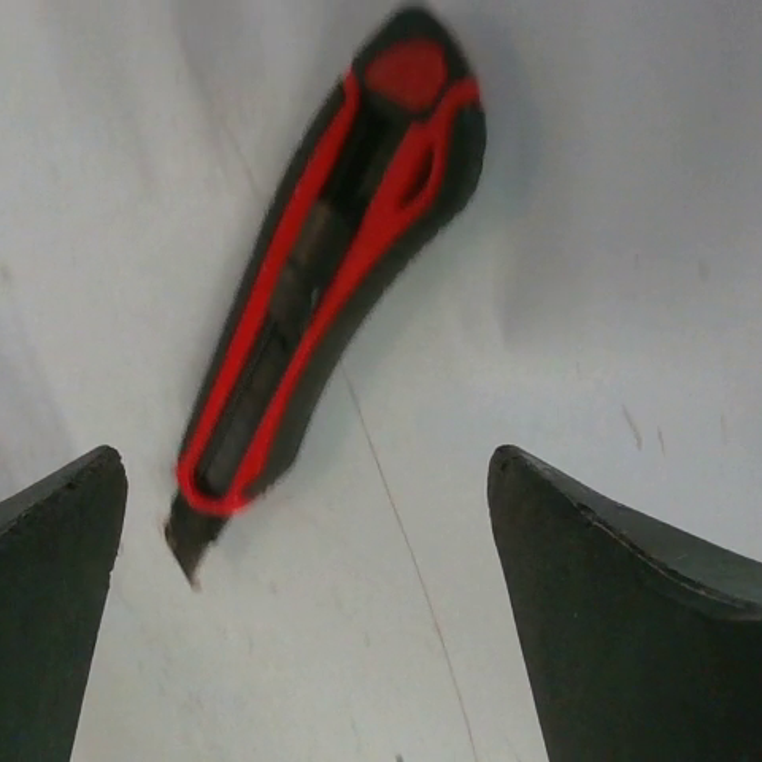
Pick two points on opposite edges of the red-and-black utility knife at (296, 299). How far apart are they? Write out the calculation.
True size ≈ 14.0 cm
Edges: (177, 477), (461, 54)
Size in pixels = sqrt((461 - 177)^2 + (477 - 54)^2) = 509 px
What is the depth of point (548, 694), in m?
0.109
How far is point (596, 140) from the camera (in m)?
0.145
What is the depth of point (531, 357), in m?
0.164
